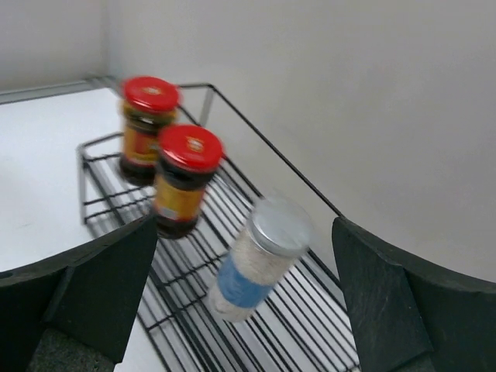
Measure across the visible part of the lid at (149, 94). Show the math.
Physical size ≈ 6.0 cm
Opposite edges: (124, 94), (179, 94)
Apparent size = 179 - 124 = 55 px
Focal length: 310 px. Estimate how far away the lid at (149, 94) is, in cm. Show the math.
Distance from the camera = focal length * physical size / apparent size = 310 * 6.0 / 55 = 33.8 cm
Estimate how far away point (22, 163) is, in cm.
53.9
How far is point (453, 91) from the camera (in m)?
0.356
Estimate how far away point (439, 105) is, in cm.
37.1
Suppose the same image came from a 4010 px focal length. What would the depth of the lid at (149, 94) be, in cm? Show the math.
Distance from the camera = focal length * physical size / apparent size = 4010 * 6.0 / 55 = 437.5 cm
